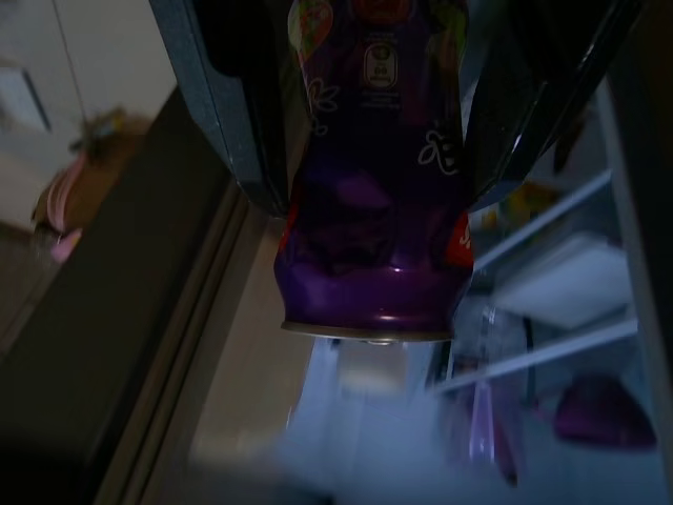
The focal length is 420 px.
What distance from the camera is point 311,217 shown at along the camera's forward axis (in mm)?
89

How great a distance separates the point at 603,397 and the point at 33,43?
4.728ft

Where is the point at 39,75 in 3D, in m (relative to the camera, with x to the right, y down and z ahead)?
(-0.675, -0.419, 0.983)

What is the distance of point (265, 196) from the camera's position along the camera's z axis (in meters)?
0.093

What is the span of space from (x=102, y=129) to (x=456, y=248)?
1.210 m

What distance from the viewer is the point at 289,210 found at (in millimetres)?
93

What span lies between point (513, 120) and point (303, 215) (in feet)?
0.146

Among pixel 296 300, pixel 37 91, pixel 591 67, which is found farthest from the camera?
pixel 37 91

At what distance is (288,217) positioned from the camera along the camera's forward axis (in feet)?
0.299

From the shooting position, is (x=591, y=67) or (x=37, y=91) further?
(x=37, y=91)

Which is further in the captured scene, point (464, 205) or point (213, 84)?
point (464, 205)

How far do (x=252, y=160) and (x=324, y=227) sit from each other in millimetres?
20

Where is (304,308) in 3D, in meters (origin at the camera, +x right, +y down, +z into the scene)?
(-0.005, 0.012, 0.089)

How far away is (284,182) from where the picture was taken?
9.6 cm

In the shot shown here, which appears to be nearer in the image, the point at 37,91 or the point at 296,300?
the point at 296,300

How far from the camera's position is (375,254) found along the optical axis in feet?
0.280

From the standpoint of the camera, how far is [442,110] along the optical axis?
92 mm

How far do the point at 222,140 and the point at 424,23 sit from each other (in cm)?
5.3

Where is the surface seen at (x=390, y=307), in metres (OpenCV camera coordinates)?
(0.013, 0.011, 0.087)

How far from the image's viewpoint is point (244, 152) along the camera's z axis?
0.261 ft

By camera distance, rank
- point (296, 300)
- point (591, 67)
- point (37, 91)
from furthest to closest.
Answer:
point (37, 91) → point (296, 300) → point (591, 67)

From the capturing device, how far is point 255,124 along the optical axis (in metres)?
0.074

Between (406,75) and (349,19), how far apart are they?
19 mm
